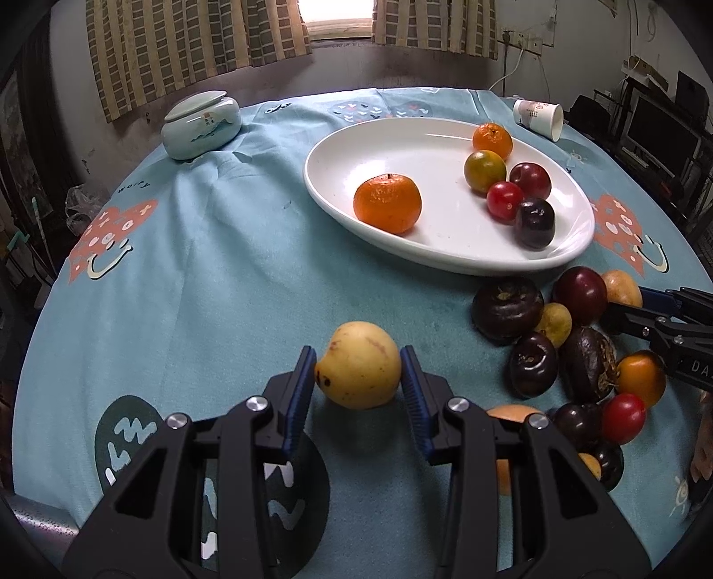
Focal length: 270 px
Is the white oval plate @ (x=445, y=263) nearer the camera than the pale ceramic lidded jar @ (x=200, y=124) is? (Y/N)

Y.

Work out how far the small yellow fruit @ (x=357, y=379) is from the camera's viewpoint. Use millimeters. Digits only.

101

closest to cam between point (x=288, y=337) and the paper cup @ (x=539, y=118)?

point (x=288, y=337)

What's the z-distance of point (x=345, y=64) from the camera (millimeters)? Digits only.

763

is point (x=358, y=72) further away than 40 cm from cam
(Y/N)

Y.

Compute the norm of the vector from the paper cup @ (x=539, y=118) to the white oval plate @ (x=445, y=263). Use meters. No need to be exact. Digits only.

0.42

